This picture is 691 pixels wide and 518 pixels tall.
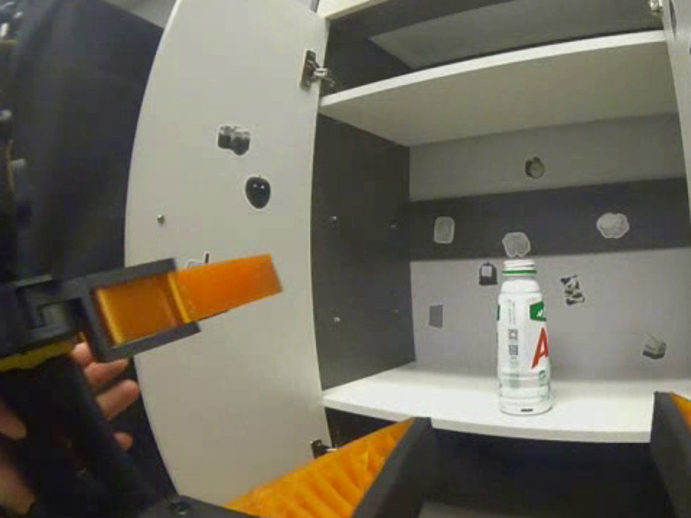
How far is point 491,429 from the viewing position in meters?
0.492

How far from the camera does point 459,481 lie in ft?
2.230

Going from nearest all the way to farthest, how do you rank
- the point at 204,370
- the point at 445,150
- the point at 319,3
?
the point at 204,370 < the point at 319,3 < the point at 445,150

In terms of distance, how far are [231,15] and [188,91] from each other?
13.2 centimetres

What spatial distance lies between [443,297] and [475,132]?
0.347 metres

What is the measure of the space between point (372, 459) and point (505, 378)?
1.470 ft

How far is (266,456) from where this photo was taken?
1.851 ft

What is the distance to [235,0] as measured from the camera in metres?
0.495

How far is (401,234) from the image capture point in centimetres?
84.0

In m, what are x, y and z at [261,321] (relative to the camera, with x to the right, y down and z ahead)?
(-0.110, 0.088, 0.579)

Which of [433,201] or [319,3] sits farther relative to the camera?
[433,201]

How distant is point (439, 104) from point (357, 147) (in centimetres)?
16.6

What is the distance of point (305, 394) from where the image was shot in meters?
0.631

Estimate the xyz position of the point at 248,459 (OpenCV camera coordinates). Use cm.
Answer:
(-14.9, 28.6, 54.0)

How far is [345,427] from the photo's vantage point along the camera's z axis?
2.222 feet

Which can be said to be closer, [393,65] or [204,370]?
[204,370]

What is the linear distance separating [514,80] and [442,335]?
53.9cm

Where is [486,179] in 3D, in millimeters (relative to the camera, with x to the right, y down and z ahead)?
(249, -161, 777)

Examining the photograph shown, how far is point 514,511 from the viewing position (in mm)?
557

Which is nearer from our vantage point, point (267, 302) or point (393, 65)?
point (267, 302)

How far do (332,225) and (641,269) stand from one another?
1.618 ft

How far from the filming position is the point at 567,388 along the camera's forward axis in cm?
58.8

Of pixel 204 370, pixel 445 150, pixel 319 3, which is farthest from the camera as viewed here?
pixel 445 150
